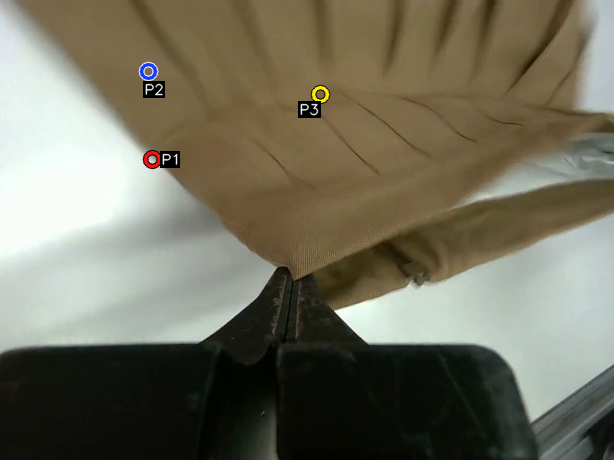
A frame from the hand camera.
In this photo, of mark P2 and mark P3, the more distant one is mark P3.
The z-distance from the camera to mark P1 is 21.7 cm.
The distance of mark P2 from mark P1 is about 4.8 cm.
